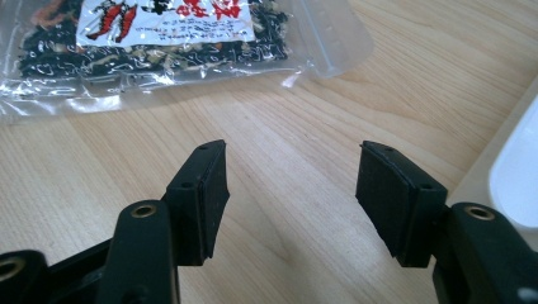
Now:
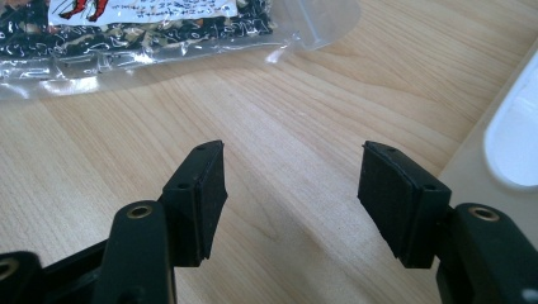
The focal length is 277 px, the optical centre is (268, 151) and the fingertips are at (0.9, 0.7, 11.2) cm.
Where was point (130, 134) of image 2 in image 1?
[150, 153]
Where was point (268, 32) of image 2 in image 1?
[283, 58]
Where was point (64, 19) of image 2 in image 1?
[90, 40]
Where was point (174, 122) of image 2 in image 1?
[192, 142]
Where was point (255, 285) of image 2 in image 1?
out of view
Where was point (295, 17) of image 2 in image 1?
[309, 43]
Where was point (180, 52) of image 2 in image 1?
[200, 75]
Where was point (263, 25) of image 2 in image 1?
[278, 51]
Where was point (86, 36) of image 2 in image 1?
[111, 56]
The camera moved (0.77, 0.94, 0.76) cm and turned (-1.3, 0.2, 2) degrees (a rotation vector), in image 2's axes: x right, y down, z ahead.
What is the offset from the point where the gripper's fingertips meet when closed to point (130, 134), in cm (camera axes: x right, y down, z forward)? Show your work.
Same point in image 1: (150, 153)
Lens distortion: small
With the camera's turn undone = (150, 153) rotated by (1.3, -0.2, -2) degrees = (149, 151)
Shift in x = 149 - 130 = 19 px
Pixels from centre = 149 - 268 = -119 px
Depth = (focal length · move right - pixels from centre · move ahead) / shift = (277 · 0.77 - (-119) · 0.76) / 19 = (213.29 - (-90.44)) / 19 = 303.73 / 19 = 16.0 cm
Right of the camera = (x - centre x) · depth / focal length = (130 - 268) · 16.0 / 277 = -8.0 cm
Down from the camera = (y - centre y) · depth / focal length = (134 - 151) · 16.0 / 277 = -1.0 cm
Offset = (right, down, depth) - fingertips = (-8.0, -1.0, 16.0) - (0.9, 0.7, 11.2) = (-8.9, -1.7, 4.8) cm
Between the fingers? no
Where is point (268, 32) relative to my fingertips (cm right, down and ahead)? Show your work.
Same point in image 1: (283, 58)
Lens distortion: small
With the camera's turn undone = (283, 58) rotated by (1.3, -0.2, -2) degrees = (279, 51)
Shift in y = 51 - 32 = 19 px
Pixels from centre = 51 - 151 = -100 px
Depth = (focal length · move down - pixels from centre · move ahead) / shift = (277 · 0.94 - (-100) · 0.76) / 19 = (260.38 - (-76)) / 19 = 336.38 / 19 = 17.7 cm
Right of the camera = (x - centre x) · depth / focal length = (268 - 268) · 17.7 / 277 = 0.0 cm
Down from the camera = (y - centre y) · depth / focal length = (32 - 151) · 17.7 / 277 = -7.6 cm
Offset = (right, down, depth) - fingertips = (0.0, -7.6, 17.7) - (0.9, 0.7, 11.2) = (-0.9, -8.3, 6.5) cm
Between the fingers? no
